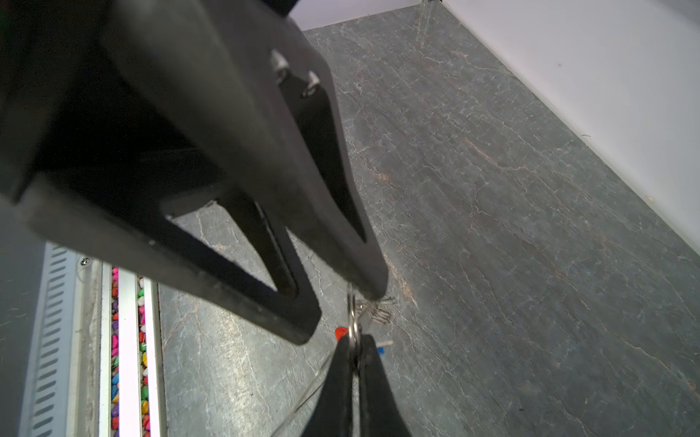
[request] distance camera pixel (405, 295)
Answer in inches. A rough figure will do. Write numbers in words.
[reply] Twelve inches
[request] Distance of pixel (276, 391) from the lens? Answer in inches. A rough figure will do. Write numbers in words.
[reply] Eleven inches
[request] Pixel (380, 97) and pixel (416, 287): which is further from the camera?
[reply] Pixel (380, 97)
[request] Pixel (89, 308) — depth? Answer in inches. A rough figure will do. Write numbers in words.
[reply] Twelve inches
